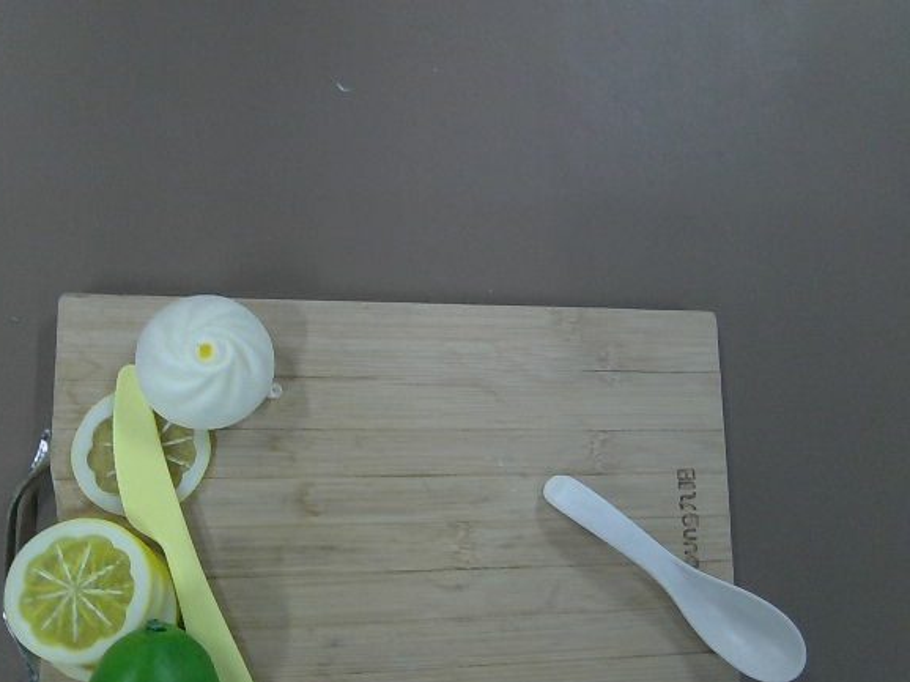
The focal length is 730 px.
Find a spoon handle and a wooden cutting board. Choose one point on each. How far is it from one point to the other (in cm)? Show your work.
Spoon handle: pixel (569, 495), depth ≈ 35.9 cm
Wooden cutting board: pixel (418, 610), depth ≈ 34.9 cm
Offset across the image ≈ 9.1 cm
Depth offset = 35.9 - 34.9 = 1.0 cm
Straight-line distance = √(offset across the image² + depth offset²) = √(9.1² + 1.0²) = 9.2 cm
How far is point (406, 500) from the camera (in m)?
0.36
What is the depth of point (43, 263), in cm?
35.6
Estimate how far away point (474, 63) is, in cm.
41.1
